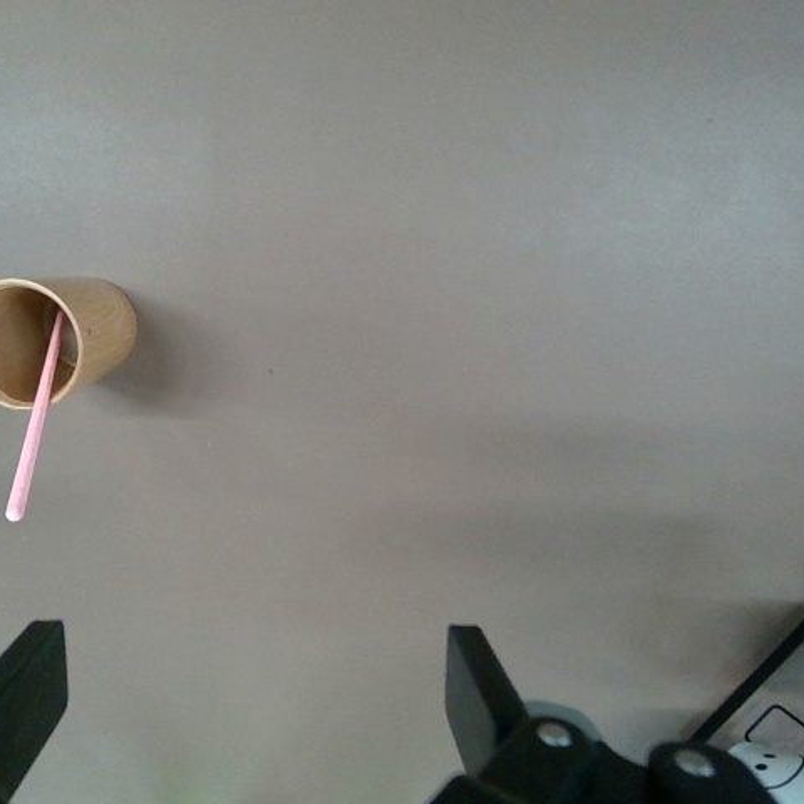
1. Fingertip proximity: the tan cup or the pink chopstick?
The pink chopstick
